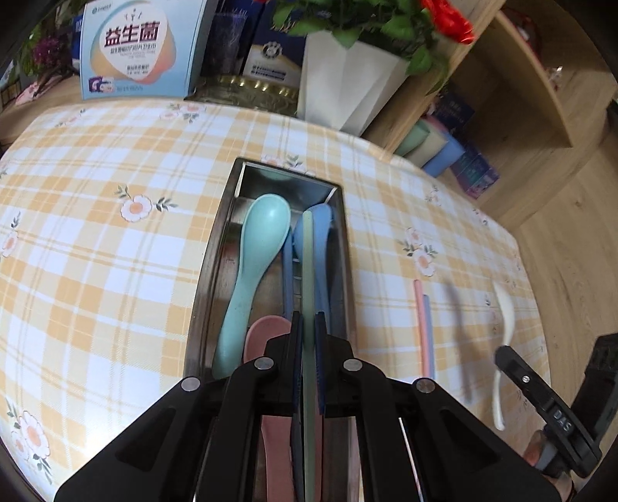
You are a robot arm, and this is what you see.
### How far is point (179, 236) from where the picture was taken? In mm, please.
169 millimetres

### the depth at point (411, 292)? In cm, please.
23.2 centimetres

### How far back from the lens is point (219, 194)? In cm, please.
20.4 centimetres

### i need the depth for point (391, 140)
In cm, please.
33.1 centimetres

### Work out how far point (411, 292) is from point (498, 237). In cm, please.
43.4 centimetres

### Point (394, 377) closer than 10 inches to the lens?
yes

